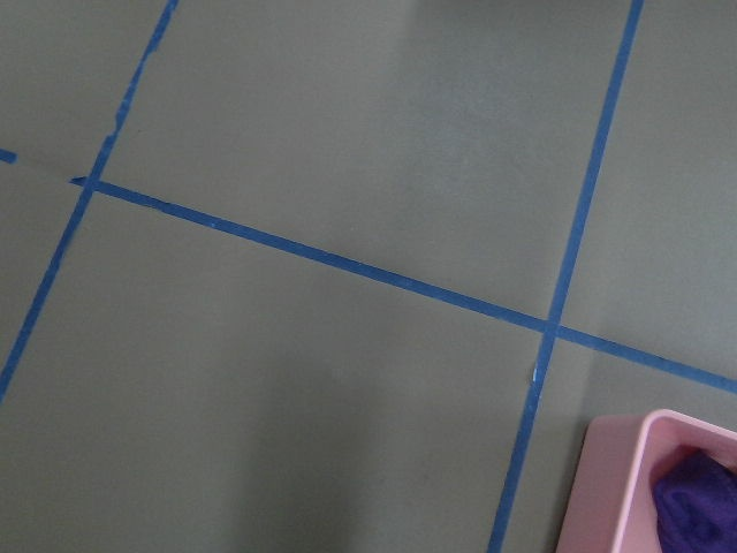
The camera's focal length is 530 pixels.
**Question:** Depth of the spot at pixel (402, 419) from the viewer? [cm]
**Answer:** 41.5 centimetres.

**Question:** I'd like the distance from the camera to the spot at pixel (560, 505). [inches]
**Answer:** 15.8 inches.

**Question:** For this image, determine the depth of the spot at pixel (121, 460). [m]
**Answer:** 0.413 metres.

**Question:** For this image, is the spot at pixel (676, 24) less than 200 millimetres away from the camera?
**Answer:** Nope.

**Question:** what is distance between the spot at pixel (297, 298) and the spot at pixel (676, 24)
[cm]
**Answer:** 41.2 centimetres.

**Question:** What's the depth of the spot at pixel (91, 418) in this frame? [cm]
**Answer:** 41.9 centimetres.

